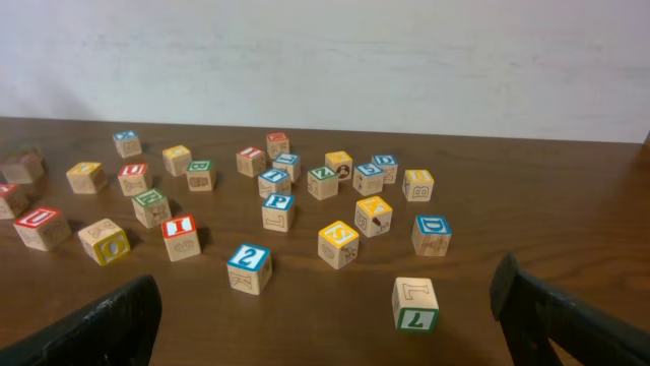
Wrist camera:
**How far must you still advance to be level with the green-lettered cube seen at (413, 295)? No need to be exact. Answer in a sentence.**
Along the tool axis, the green-lettered cube seen at (413, 295) sits beyond the tool tip by 124 mm.

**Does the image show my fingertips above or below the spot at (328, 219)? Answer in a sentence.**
The fingertips appear below the spot at (328, 219) in the image.

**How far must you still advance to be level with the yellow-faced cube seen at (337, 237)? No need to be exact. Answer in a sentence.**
Along the tool axis, the yellow-faced cube seen at (337, 237) sits beyond the tool tip by 190 mm.

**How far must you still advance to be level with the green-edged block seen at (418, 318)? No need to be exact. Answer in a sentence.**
Along the tool axis, the green-edged block seen at (418, 318) sits beyond the tool tip by 116 mm.

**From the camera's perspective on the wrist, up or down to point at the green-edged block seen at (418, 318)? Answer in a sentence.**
Seen from the hand camera, aiming at the green-edged block seen at (418, 318) calls for a shift down.

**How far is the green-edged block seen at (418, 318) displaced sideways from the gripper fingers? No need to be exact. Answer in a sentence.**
Compared with the fingertips, the green-edged block seen at (418, 318) sits off to the side by 74 mm to the right.

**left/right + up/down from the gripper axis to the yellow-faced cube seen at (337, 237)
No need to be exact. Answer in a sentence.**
In gripper coordinates, pointing the fingers straight at the yellow-faced cube seen at (337, 237) calls for a shift of 14 mm to the right and 106 mm down.

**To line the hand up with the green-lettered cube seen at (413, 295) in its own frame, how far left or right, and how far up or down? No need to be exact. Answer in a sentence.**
The in-plane displacement from the gripper axis to the green-lettered cube seen at (413, 295) amounts to 71 mm to the right and 115 mm down.

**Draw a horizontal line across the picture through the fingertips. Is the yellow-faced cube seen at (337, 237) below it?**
No.

